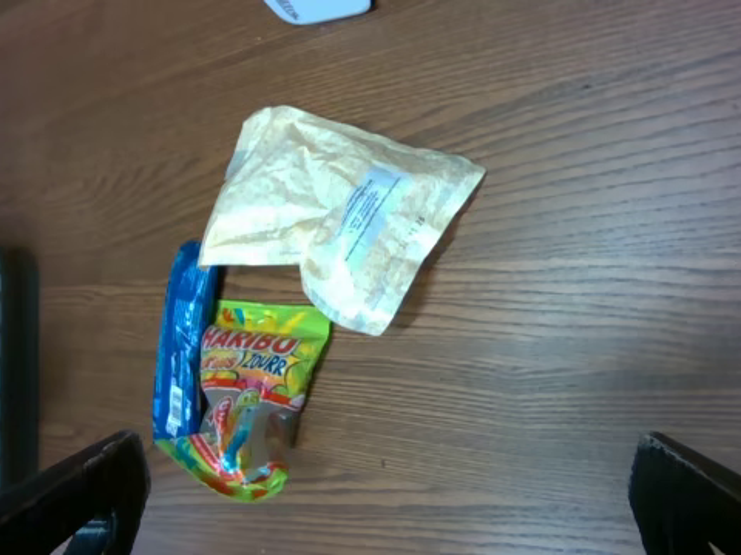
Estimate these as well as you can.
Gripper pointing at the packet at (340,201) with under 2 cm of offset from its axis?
nope
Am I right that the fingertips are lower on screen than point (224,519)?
nope
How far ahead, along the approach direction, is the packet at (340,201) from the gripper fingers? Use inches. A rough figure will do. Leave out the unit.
11
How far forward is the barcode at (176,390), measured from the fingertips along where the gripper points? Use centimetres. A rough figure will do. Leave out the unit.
30
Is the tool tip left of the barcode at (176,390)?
nope
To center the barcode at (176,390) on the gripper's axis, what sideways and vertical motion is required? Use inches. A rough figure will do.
8 left, 9 down
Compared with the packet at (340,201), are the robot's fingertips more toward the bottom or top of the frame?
bottom
